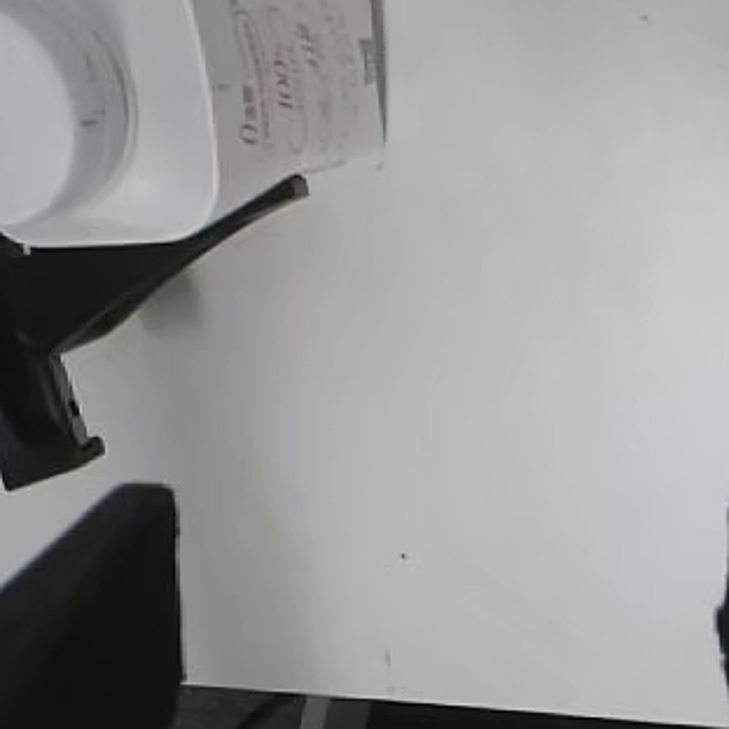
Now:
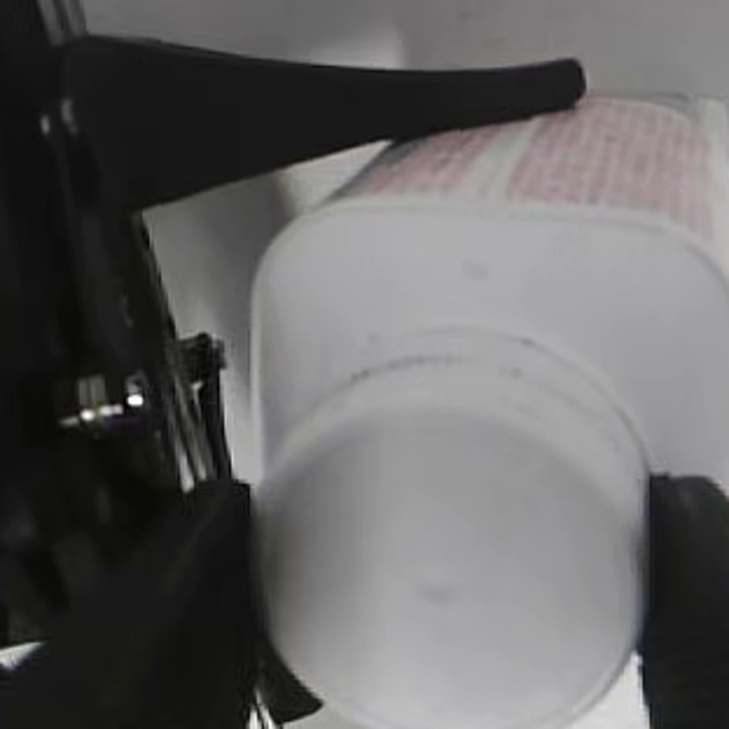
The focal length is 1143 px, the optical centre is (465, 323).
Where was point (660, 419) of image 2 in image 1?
[139, 47]
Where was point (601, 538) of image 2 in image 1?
[52, 68]
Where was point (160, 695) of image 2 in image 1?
on the gripper
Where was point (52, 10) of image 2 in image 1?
out of view
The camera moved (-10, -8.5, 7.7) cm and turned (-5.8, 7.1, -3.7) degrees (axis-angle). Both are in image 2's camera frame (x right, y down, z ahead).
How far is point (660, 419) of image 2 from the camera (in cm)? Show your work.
Match in image 1: (139, 47)
Lens distortion: small
Without the rotation = (139, 47) rotated by (5.8, -7.1, 3.7) degrees = (-10, -122)
Shift in x = -10 − 660 = -670 px
Pixels from centre = -10 − 465 = -475 px
Depth = (focal length × move right − pixels from centre × move ahead) / shift = (1143 × (-10) − (-475) × 7.7) / (-670) = (-11430 − (-3657.5)) / (-670) = -7772.5 / (-670) = 11.6 cm
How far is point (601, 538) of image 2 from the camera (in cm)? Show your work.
Match in image 1: (52, 68)
Lens distortion: small
Without the rotation = (52, 68) rotated by (5.8, -7.1, 3.7) degrees = (-109, -108)
Shift in x = -109 − 601 = -710 px
Pixels from centre = -109 − 465 = -574 px
Depth = (focal length × move right − pixels from centre × move ahead) / shift = (1143 × (-10) − (-574) × 7.7) / (-710) = (-11430 − (-4419.8)) / (-710) = -7010.2 / (-710) = 9.9 cm
